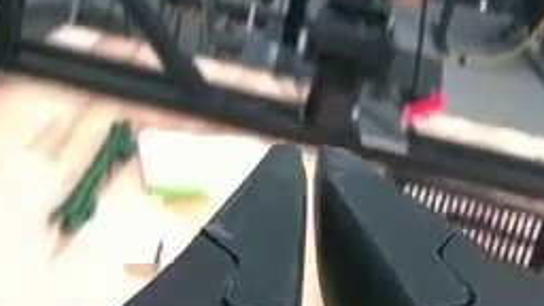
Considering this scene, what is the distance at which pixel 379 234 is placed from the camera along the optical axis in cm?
7.8

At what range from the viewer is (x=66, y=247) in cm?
49.4

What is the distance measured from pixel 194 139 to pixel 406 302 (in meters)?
0.613

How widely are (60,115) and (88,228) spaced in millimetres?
187

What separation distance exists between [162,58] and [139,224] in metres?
0.223

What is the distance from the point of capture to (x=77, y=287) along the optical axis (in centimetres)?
46.1

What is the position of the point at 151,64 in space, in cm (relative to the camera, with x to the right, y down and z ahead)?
(-13.7, -10.1, 78.0)

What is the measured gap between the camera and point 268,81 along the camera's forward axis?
811mm

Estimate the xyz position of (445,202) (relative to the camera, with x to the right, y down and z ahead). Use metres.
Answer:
(0.146, 0.041, 0.600)

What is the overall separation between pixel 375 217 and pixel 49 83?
693mm

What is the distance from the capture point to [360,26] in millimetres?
650

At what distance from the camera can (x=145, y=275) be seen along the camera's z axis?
0.486m

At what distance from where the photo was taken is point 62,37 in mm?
824

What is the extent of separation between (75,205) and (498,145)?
0.489 m

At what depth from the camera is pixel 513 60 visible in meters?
4.200

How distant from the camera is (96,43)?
2.730ft

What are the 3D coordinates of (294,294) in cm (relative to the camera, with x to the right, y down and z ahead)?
(0.2, 1.3, 6.6)
